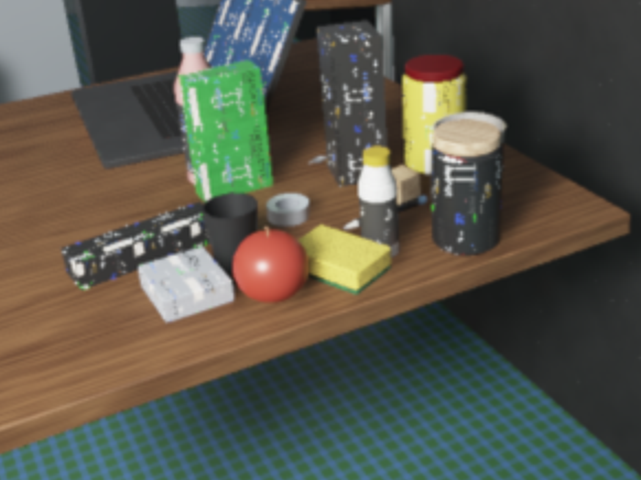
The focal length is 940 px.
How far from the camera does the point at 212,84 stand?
119.6 centimetres

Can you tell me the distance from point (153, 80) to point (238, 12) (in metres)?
0.209

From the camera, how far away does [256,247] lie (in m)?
1.005

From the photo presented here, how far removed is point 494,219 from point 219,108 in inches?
15.25

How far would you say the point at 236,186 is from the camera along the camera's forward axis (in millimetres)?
1274

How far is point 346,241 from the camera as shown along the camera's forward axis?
1.090 m

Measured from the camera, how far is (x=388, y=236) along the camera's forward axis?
1.092 m

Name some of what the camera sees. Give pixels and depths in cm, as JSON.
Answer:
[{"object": "sponge", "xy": [344, 258], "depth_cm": 105.5}, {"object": "bottle", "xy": [379, 199], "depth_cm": 106.6}, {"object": "cup", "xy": [230, 230], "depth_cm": 106.3}]

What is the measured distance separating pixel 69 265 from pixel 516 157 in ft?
2.061

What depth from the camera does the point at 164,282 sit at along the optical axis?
1042 mm

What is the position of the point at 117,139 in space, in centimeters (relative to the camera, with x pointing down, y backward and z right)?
(-15.4, -145.0, -31.0)

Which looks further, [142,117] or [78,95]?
[78,95]

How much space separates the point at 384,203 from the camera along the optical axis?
107.0 cm

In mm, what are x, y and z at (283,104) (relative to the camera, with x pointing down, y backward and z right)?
(-227, -1566, -62)

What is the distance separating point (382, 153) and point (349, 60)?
0.635ft

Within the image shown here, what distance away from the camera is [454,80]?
1.231 meters
